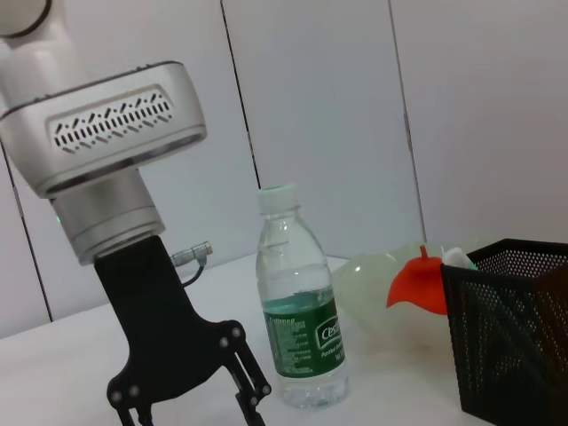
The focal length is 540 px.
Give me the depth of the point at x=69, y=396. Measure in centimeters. Its depth is about 54.6 centimeters.
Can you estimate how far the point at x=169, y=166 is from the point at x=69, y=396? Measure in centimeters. The distance is about 46.2 centimeters.
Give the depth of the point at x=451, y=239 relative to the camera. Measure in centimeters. 67.8 centimeters from the camera.
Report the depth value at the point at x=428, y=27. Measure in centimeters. About 62.5 centimeters.
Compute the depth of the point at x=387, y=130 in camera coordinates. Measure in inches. Depth: 28.3 inches.
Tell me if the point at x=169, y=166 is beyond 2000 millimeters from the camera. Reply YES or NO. NO
